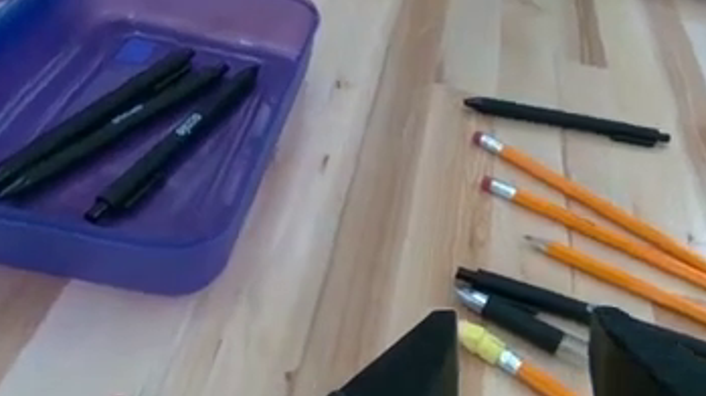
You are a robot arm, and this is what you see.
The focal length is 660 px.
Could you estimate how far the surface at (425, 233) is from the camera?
32.9 cm
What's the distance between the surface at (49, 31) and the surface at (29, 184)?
11.1 cm
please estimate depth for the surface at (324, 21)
46.9 cm
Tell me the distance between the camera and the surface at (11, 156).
31.7 cm
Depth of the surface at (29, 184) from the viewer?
30.9 cm
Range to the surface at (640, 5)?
58.8 cm
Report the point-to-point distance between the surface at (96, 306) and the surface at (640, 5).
53.3 cm
